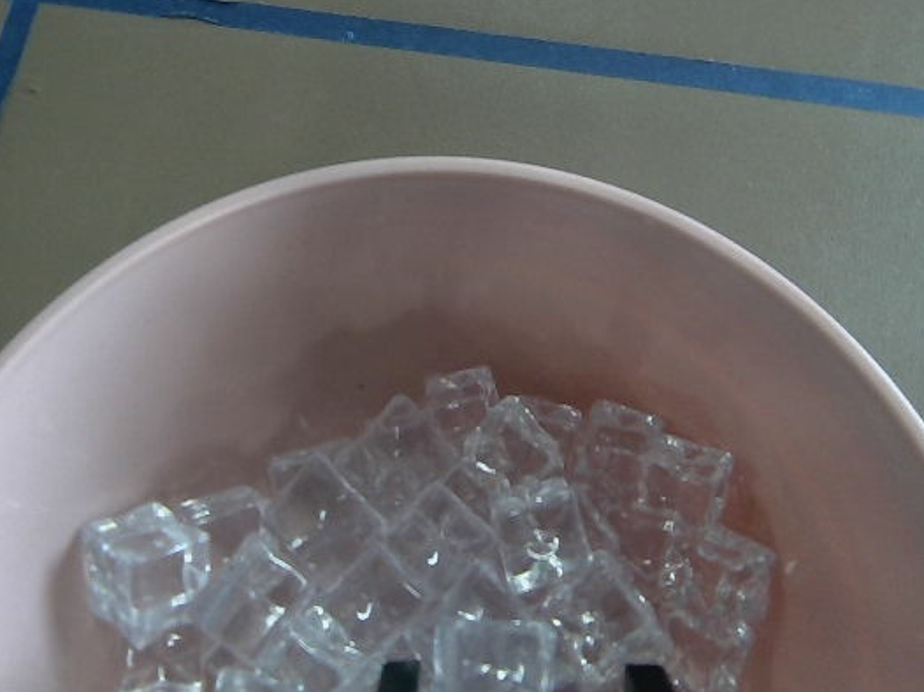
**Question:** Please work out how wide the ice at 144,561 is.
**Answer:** 1.1 inches

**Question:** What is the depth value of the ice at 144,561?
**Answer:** 7.4 inches

